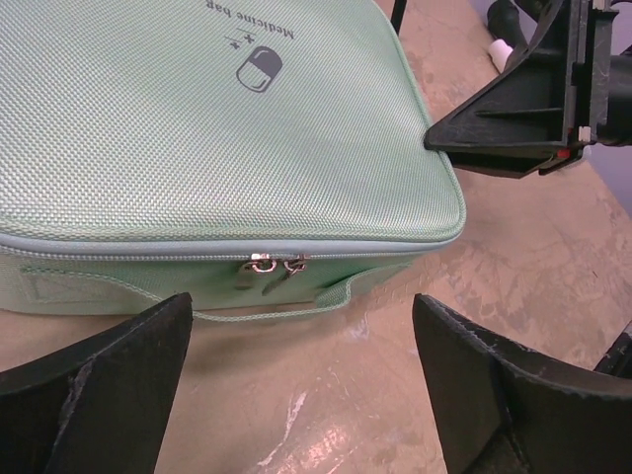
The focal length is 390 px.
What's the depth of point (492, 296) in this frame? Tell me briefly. Its depth is about 34.8 cm.
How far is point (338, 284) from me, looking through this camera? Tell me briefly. The depth is 21.9 cm.
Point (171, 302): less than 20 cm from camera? Yes
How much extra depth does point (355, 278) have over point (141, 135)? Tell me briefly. Something like 6.8 cm.
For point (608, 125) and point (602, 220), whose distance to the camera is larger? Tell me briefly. Point (602, 220) sits farther back.
